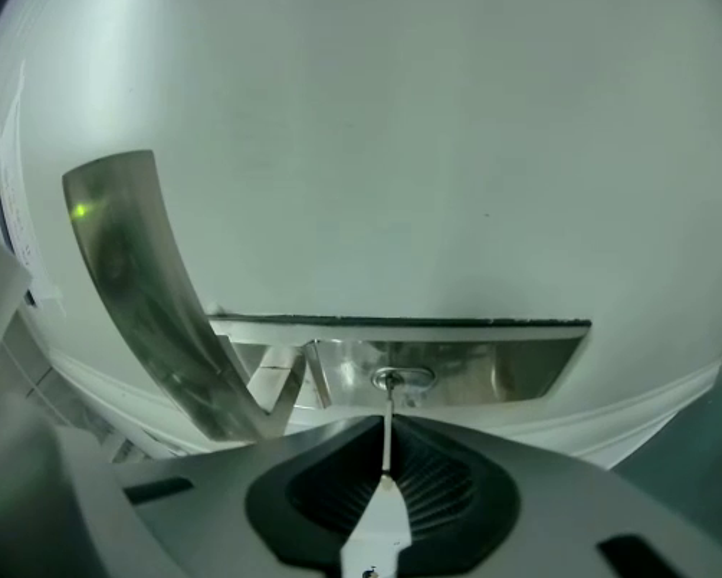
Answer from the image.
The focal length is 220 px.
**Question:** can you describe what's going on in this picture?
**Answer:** a gripper is holding a key up to the lock on a pale door with a shiny metal handle.

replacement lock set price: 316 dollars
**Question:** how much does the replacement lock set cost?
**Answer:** it costs 316 dollars.

**Question:** How far does the camera sit from the steel lock plate located at <505, 367>? Answer in inches. Return JSON.
**Answer:** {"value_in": 4.5}

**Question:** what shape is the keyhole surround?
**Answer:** a rounded oval

**Question:** Determine the additional camera distance of the point at <413, 411> over the point at <443, 253>. Answer in inches. Return JSON.
**Answer:** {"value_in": 1.8}

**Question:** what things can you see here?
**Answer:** door, handle, metal plate, key, gripper

